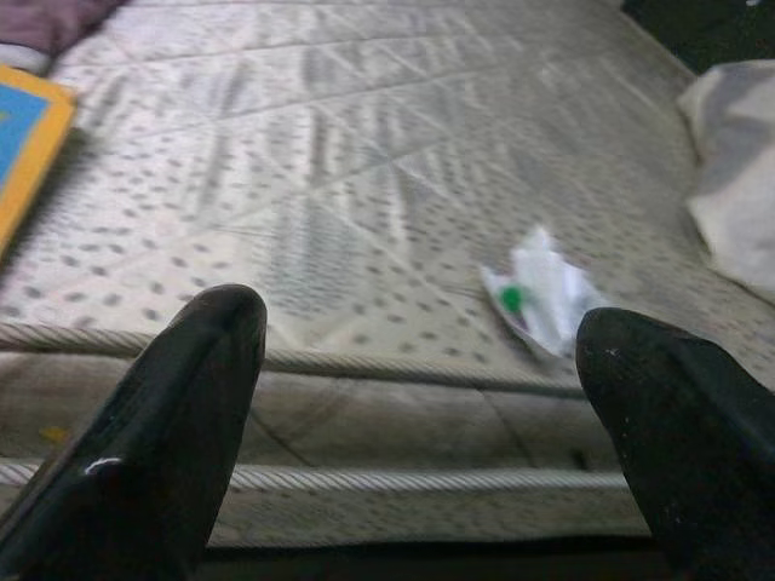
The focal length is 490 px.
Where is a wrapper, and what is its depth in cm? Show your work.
Location: (539, 297)
Edge pixels: (509, 328), (575, 266)
Size in pixels = sqrt((575 - 509)**2 + (328 - 266)**2) = 91 px
Physical size ~ 5.8 cm
Depth = focal length * physical size / size in pixels = 490 * 5.8 / 91 = 31.2 cm
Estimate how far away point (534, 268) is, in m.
0.327
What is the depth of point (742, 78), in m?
0.732
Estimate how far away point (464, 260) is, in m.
0.364
